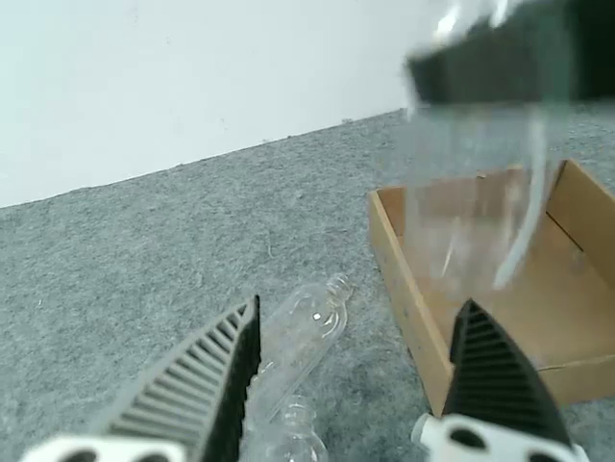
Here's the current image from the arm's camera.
<question>distance from the box at column 480, row 290 to the point at column 72, row 40? No need to be exact. Tell me briefly.</question>
<answer>Somewhere around 38 centimeters.</answer>
<question>Are the camera and the box at column 480, row 290 separated by more than 15 centimeters?</question>
<answer>Yes</answer>
<question>Check whether the point at column 385, row 158 lies at a greater depth than the point at column 591, row 294.</question>
<answer>Yes</answer>
<question>What's the front-to-back distance from the point at column 331, row 324 to the point at column 72, row 40, relative to the camera? No need to be exact. Tell me briefly.</question>
<answer>Looks like 9 centimeters.</answer>
<question>Can you measure the point at column 591, row 294 to the point at column 375, row 246? No need to be exact. Answer in a sentence.</question>
<answer>The distance is about 14 centimeters.</answer>
